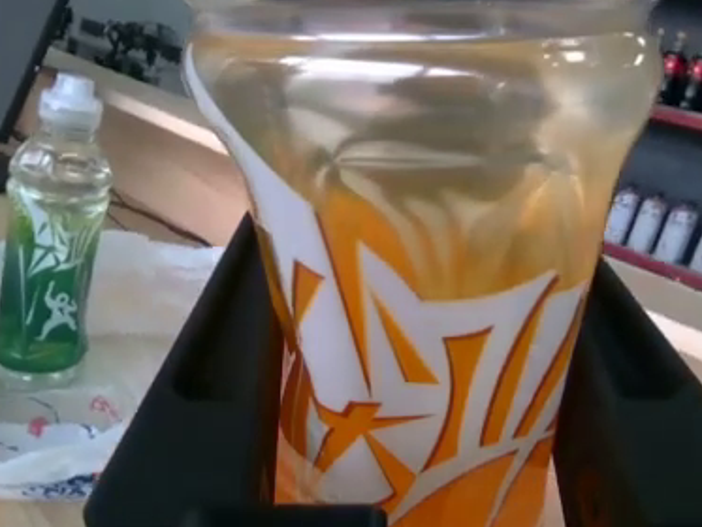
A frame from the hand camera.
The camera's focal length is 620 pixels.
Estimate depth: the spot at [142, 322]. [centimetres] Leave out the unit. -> 49.6
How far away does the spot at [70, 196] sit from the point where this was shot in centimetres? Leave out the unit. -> 39.2
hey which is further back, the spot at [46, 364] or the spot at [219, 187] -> spot at [219, 187]
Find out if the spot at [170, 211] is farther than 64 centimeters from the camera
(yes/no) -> yes
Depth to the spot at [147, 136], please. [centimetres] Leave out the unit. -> 88.6
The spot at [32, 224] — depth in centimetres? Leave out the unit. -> 38.8
